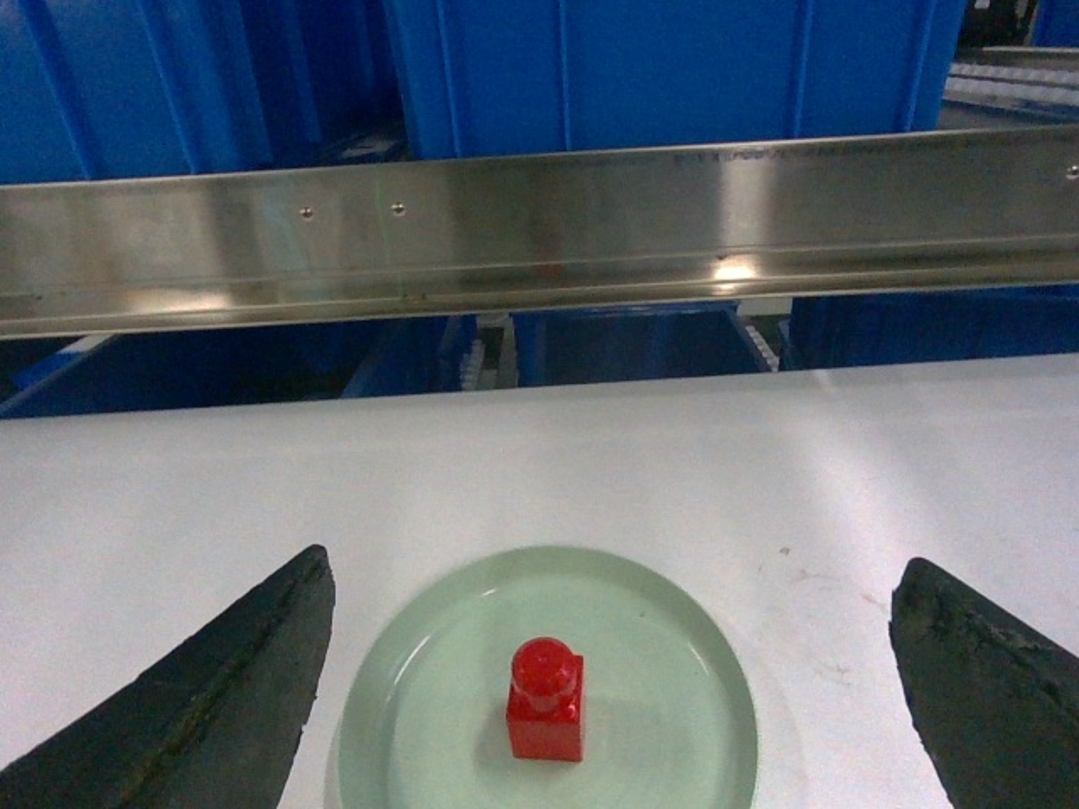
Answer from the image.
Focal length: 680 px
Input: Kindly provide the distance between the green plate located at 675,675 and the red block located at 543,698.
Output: 8.3 cm
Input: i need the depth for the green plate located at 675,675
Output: 32.4 cm
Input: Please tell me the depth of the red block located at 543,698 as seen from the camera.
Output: 27.1 cm
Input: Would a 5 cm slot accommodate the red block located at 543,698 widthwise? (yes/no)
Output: yes
